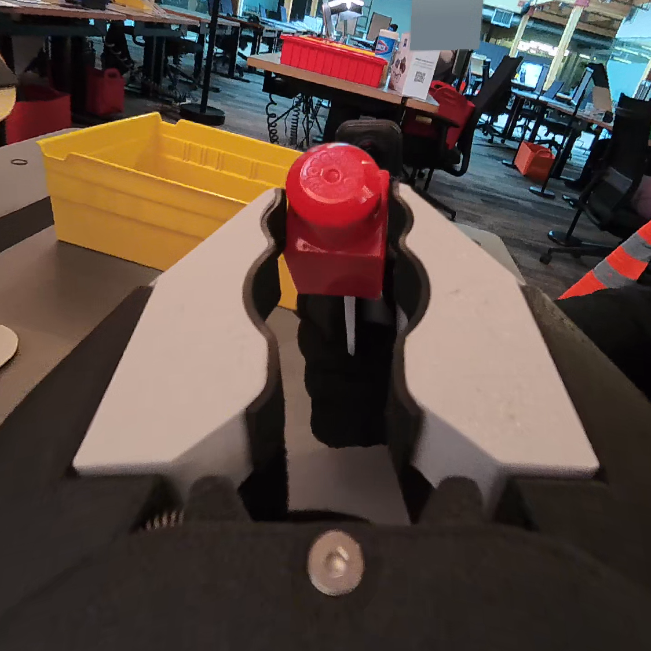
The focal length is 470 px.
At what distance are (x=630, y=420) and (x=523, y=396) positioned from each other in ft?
0.049

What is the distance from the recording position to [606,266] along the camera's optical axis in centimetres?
144.3

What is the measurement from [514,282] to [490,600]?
0.058 meters

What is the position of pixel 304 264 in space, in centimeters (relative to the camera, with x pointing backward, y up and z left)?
(-14.3, 2.1, 0.6)

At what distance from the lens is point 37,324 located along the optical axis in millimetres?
372

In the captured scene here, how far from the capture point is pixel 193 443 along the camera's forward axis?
6.9 cm

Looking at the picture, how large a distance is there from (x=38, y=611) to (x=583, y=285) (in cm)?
170.2

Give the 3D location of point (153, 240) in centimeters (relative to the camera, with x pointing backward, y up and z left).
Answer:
(-44.3, 8.8, 16.4)

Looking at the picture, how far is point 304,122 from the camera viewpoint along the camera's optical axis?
3.507 m

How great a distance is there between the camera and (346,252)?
5.30 inches

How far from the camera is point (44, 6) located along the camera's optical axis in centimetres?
199.1

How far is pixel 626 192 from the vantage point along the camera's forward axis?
2.187 m

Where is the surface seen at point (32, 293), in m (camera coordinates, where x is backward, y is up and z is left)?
(-0.400, 0.033, 0.244)

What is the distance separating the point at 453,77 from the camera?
268.1cm

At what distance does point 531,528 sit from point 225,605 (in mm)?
36

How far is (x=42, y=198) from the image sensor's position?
20.82 inches
